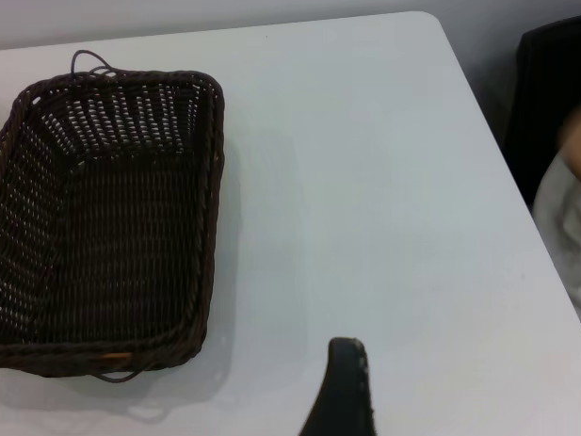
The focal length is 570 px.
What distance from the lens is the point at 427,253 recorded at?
546 mm

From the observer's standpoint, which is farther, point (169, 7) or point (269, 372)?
point (169, 7)

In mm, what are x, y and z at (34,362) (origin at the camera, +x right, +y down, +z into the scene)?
(-177, 100, 398)

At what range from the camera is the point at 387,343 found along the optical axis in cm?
49.5

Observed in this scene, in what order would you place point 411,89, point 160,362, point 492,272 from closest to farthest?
point 160,362, point 492,272, point 411,89

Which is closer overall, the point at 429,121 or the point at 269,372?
the point at 269,372

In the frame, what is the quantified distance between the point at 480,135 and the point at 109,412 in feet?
1.516

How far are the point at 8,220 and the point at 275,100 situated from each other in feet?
1.025

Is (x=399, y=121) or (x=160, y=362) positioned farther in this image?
(x=399, y=121)

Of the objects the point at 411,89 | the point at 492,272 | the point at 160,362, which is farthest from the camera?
the point at 411,89

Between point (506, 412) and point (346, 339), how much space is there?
0.137m

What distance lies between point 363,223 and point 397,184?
0.204 ft

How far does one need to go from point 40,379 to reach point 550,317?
0.439 metres

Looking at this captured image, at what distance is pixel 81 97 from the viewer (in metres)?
0.579

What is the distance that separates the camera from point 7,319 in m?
0.470

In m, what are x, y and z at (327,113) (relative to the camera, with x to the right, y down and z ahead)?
(0.042, -0.119, 0.652)

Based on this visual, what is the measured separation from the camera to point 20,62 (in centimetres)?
72.6

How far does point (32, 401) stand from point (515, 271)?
17.13 inches

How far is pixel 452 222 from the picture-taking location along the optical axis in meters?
0.566

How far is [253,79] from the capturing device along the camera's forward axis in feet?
2.247

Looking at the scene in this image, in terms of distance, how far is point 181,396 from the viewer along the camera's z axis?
1.543 feet

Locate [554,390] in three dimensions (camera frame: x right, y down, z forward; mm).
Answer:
(215, 141, 471)

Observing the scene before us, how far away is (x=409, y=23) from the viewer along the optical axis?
740mm
